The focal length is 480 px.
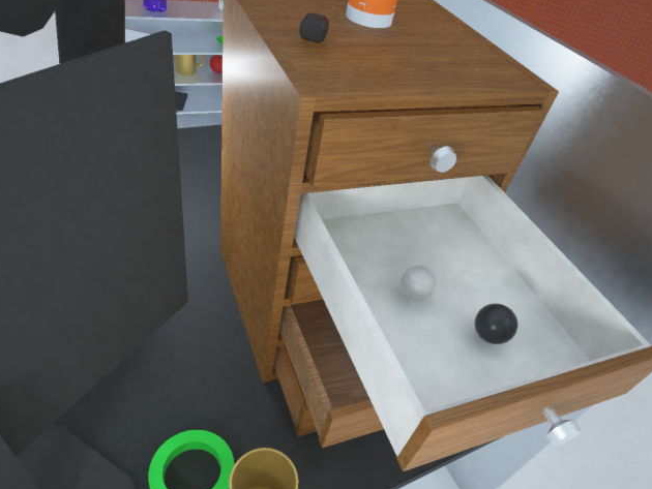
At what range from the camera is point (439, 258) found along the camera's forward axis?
23.20 inches

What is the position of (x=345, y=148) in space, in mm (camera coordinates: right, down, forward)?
(19, -94, 474)

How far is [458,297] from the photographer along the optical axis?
21.49 inches

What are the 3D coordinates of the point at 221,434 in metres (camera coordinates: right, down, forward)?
(-0.153, 0.280, 0.686)

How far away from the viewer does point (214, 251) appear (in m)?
0.95

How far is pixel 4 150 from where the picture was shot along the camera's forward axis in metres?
0.33

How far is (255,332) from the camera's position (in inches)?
29.87

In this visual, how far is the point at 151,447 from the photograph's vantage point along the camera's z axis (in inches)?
25.85

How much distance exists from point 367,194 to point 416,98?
156mm

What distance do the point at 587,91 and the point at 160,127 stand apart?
0.72 metres

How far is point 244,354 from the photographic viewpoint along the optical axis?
79.3 cm

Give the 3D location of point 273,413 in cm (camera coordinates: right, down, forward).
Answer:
(-8.1, 26.2, 72.4)

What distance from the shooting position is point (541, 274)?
55.7 centimetres

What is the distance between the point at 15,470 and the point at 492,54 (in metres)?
0.70

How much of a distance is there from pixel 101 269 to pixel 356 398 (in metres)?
0.36

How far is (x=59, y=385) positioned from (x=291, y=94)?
1.266ft

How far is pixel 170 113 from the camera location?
46.6cm
